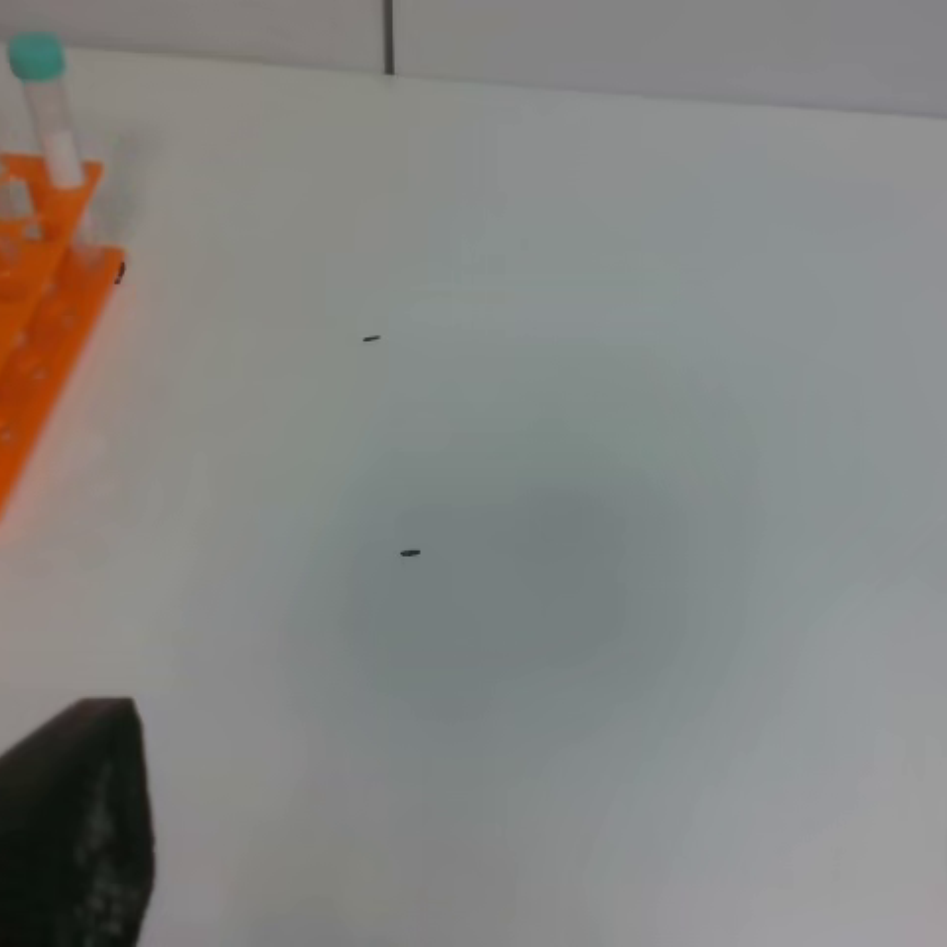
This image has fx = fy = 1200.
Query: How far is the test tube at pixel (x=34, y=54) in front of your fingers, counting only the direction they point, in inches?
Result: The test tube at pixel (x=34, y=54) is 16.0 in ahead.
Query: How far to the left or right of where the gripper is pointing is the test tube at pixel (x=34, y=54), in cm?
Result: Roughly 17.9 cm left.
